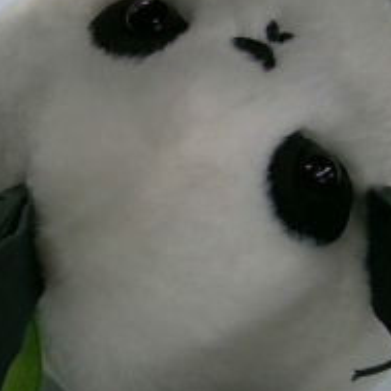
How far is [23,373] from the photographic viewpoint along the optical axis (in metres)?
0.094

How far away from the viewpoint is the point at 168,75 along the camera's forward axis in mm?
90

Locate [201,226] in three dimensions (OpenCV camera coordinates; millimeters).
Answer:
(1, 6, 87)

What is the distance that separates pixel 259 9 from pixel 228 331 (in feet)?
0.193

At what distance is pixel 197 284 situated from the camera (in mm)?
83

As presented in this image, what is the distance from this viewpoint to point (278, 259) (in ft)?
0.266

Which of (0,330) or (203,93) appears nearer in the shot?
(0,330)

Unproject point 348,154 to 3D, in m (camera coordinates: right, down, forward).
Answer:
(0.028, -0.008, 0.086)

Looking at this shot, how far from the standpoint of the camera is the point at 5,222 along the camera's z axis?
7.4 centimetres

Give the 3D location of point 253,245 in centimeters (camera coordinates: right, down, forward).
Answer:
(1.0, 0.9, 8.0)

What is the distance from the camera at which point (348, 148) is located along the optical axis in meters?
0.086

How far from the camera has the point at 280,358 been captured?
0.271 ft

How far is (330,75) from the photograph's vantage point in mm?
83

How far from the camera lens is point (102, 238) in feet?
0.266

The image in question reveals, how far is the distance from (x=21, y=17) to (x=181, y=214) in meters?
0.052

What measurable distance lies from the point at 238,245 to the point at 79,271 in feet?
0.099

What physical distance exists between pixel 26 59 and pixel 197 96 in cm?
3.5

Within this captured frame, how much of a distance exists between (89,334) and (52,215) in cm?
2.4
